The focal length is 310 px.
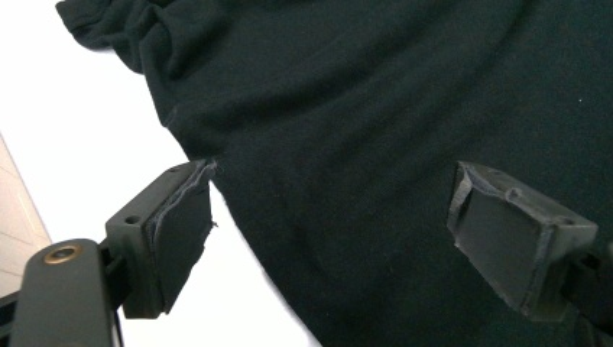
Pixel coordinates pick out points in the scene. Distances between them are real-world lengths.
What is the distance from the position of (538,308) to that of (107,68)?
9.15 inches

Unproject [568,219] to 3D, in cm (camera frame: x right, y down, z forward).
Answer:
(5.3, 0.9, 6.3)

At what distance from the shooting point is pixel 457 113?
0.164 metres

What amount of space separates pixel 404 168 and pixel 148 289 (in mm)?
120

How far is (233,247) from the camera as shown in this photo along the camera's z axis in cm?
13.8

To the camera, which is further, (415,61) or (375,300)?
(415,61)

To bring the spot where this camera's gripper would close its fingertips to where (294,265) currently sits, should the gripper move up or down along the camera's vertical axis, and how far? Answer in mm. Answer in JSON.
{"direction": "down", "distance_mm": 37}

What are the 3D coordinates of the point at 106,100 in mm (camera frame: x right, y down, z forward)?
(-116, -42, 180)

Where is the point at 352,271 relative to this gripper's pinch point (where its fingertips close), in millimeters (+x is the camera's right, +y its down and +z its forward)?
(9, 39, 20)

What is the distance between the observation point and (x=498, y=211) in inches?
2.96

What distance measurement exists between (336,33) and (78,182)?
16.1cm

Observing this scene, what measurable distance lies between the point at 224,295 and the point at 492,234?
101 mm

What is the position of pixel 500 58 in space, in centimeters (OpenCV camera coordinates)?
(11.1, -6.6, 17.8)

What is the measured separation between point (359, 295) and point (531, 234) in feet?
0.251

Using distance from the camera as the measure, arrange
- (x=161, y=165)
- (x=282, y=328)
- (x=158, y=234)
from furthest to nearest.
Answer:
(x=161, y=165) → (x=282, y=328) → (x=158, y=234)

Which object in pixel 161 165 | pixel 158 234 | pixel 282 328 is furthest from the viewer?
pixel 161 165

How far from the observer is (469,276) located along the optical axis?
0.128 m

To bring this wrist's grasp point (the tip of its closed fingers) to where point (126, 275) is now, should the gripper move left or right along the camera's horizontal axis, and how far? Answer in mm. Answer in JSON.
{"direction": "left", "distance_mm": 48}

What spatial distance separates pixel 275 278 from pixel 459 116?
0.123 meters

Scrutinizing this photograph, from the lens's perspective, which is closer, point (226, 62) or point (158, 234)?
point (158, 234)

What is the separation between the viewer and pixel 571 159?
0.497 ft

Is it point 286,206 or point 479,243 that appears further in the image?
point 286,206

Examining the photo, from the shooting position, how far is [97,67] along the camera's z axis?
19.3cm

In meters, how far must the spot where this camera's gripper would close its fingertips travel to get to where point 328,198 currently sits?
0.036

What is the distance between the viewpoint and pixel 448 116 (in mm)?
164

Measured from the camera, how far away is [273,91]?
171 mm

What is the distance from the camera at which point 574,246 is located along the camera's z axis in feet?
0.202
